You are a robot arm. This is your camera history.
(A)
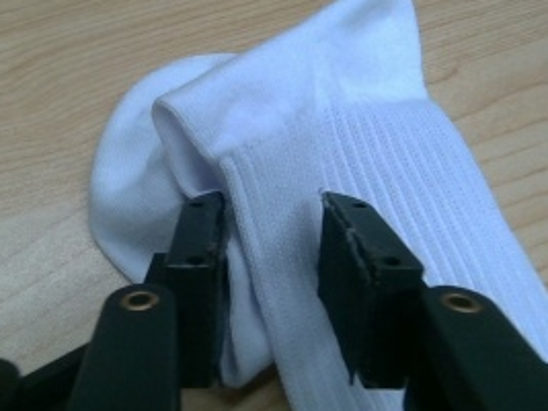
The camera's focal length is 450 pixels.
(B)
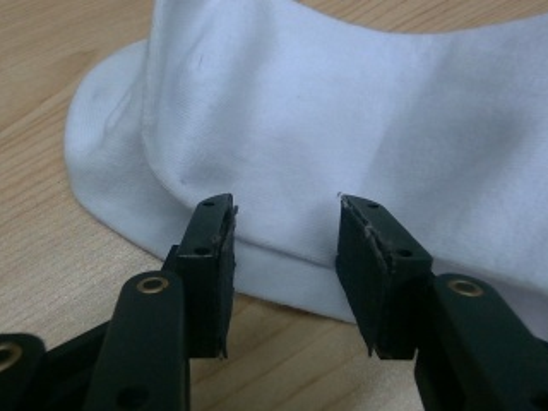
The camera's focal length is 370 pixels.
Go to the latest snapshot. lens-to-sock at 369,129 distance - 12 centimetres
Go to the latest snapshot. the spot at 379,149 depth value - 11 centimetres
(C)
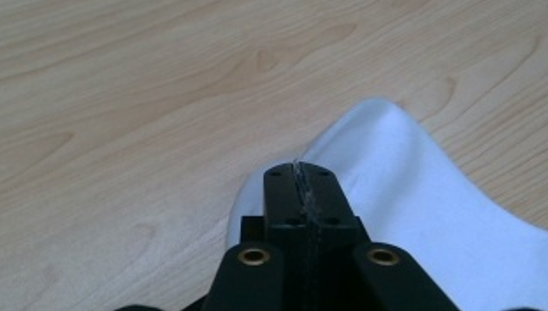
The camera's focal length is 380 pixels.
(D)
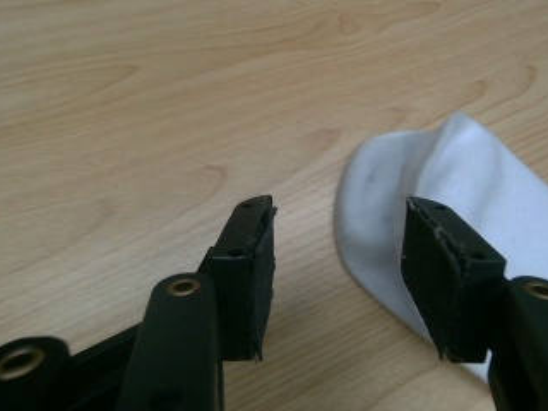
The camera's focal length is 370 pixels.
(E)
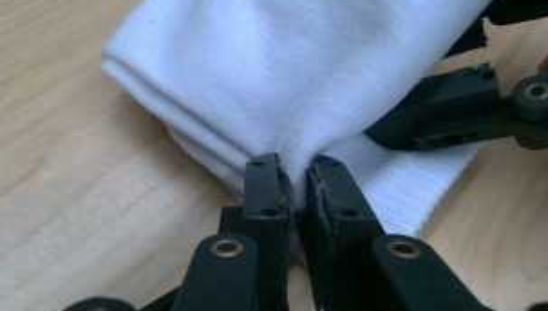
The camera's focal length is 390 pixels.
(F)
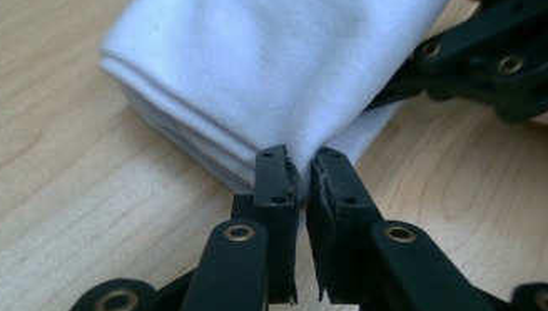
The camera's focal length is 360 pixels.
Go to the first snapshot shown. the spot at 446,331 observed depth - 6 centimetres
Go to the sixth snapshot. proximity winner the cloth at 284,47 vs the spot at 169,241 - the cloth at 284,47
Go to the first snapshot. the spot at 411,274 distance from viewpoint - 7 centimetres
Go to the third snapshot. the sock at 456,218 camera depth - 16 centimetres
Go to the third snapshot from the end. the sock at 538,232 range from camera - 14 centimetres
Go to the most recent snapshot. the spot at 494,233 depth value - 14 centimetres
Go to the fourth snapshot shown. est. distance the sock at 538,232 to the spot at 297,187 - 10 centimetres
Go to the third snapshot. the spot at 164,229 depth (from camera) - 16 centimetres
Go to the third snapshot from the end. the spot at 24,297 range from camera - 12 centimetres
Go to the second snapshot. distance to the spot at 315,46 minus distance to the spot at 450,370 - 7 centimetres
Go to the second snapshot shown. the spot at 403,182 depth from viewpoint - 11 centimetres
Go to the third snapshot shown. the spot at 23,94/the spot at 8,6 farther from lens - the spot at 8,6
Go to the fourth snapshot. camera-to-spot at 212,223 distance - 14 centimetres
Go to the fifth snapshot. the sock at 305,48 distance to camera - 9 centimetres
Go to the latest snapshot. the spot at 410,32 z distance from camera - 9 centimetres
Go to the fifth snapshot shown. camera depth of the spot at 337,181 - 8 centimetres
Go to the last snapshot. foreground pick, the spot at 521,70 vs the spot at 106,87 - the spot at 521,70
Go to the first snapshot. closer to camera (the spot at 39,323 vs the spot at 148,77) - the spot at 39,323
